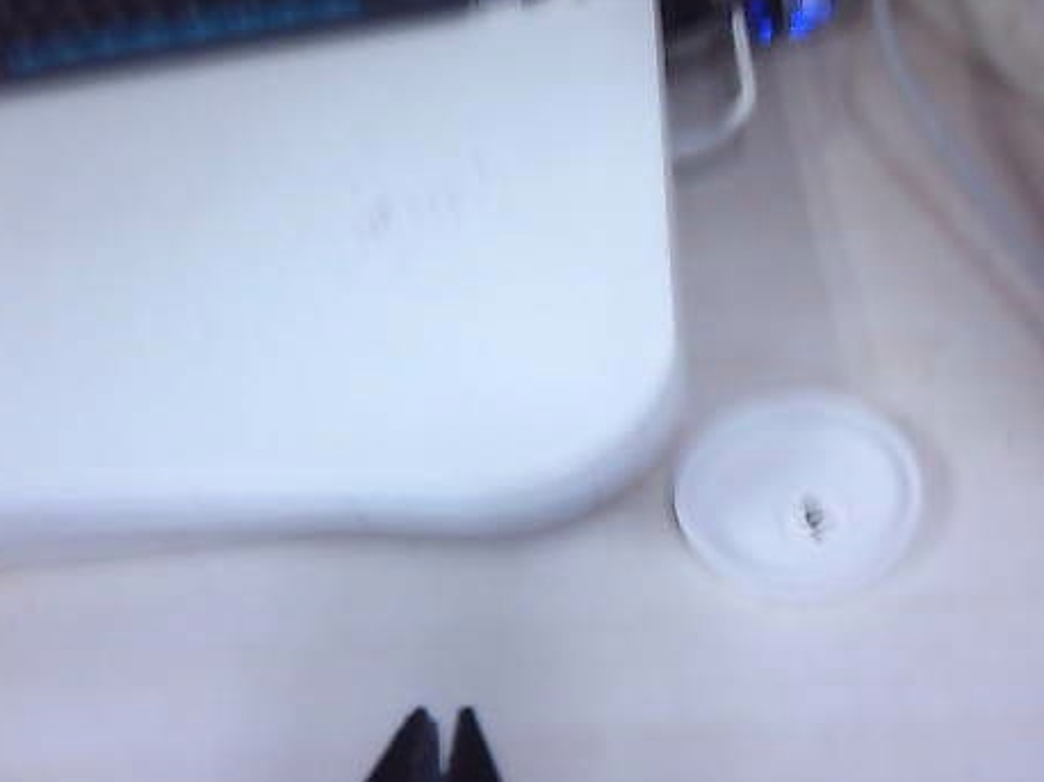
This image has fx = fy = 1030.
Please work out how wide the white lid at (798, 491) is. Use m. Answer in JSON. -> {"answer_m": 0.070}
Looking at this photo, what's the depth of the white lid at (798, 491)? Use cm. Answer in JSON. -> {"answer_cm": 30.7}
